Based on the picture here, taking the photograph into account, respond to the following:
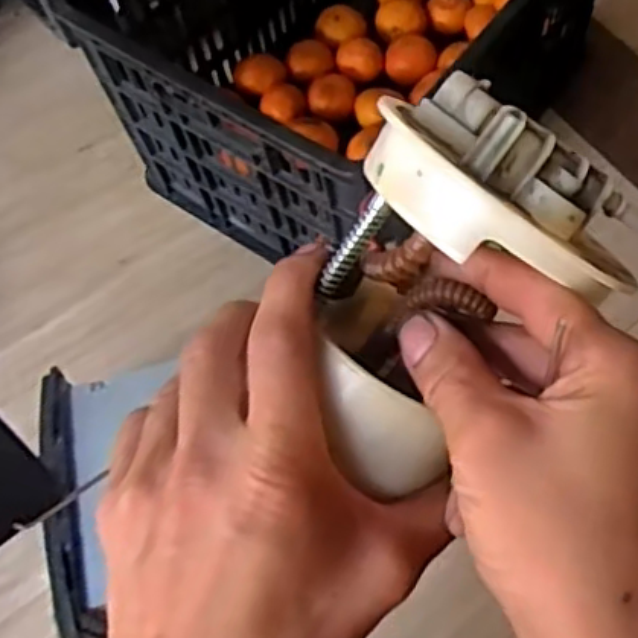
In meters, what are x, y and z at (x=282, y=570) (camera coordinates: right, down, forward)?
(-0.009, 0.079, 0.294)

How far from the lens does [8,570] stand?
82.1 cm

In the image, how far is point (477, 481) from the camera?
0.263m

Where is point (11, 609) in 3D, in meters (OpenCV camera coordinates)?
(-0.245, 0.235, 0.821)

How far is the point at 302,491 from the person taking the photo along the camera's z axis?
29.4cm

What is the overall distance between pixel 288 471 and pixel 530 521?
8.1 centimetres

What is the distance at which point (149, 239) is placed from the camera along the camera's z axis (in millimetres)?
953

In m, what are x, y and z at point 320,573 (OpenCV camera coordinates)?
(0.003, 0.082, 0.300)

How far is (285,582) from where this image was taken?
295 millimetres

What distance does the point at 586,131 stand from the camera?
3.161ft

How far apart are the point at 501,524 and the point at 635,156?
79.3 centimetres

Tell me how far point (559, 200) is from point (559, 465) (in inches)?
3.54

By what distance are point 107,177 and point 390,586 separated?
2.550ft

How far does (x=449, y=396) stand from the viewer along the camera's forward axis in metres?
0.285

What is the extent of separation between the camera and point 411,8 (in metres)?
0.973

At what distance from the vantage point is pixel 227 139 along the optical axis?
761 mm
